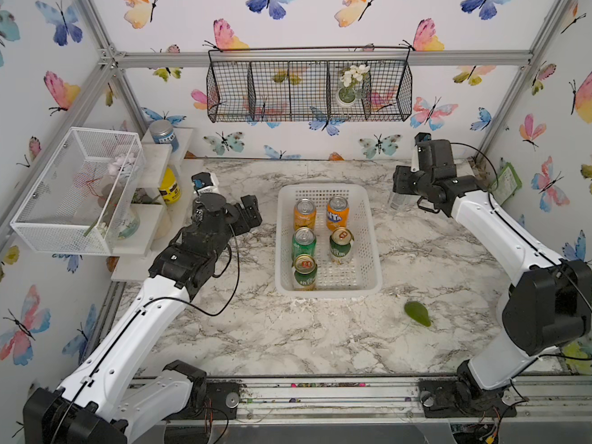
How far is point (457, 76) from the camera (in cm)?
102.6
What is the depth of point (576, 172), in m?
0.81
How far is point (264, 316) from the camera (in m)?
0.88
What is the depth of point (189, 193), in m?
1.12
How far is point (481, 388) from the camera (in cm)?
63.2
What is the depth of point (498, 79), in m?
1.02
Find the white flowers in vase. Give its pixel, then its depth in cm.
(346, 95), 97.4 cm
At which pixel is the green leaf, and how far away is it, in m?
(415, 308), 0.878 m
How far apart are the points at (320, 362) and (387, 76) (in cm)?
78.6
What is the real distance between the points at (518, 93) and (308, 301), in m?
0.88
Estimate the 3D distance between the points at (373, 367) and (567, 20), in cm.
98.7
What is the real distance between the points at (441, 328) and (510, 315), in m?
0.40
